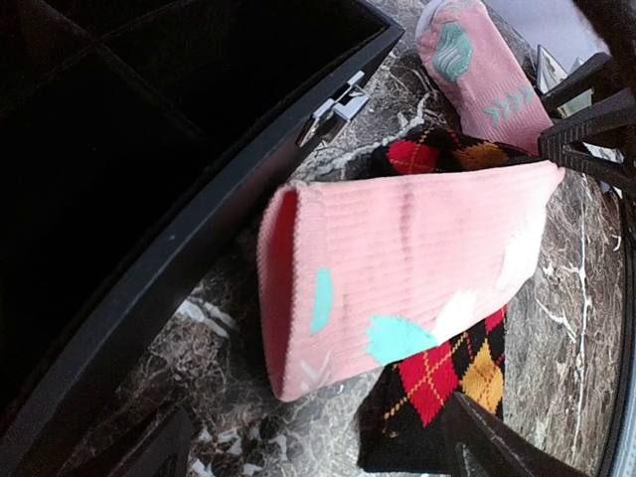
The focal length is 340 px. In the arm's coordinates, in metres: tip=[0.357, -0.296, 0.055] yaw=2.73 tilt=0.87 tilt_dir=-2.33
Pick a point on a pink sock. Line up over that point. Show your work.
Pink sock: at (467, 57)
Going straight down, the gripper lands at: (280, 407)
Gap right in the picture ~ 0.112 m
Gap up in the picture ~ 0.203 m
Picture right, in the arm's axes = (cos(yaw), sin(yaw)) = (cos(2.73), sin(2.73)) = (-0.916, 0.400)
Picture up, in the arm's axes = (-sin(yaw), cos(yaw)) = (-0.400, -0.916)
Move = gap right * picture right + gap up * picture up = 0.112 * (-0.916, 0.400) + 0.203 * (-0.400, -0.916) = (-0.184, -0.141) m
Target = tip + move = (0.357, -0.296) + (-0.184, -0.141) = (0.173, -0.437) m
Distance to move = sqrt((-0.184)**2 + (-0.141)**2) = 0.232 m
Lined up before moving (within 0.02 m)? 0.232 >= 0.02, so no
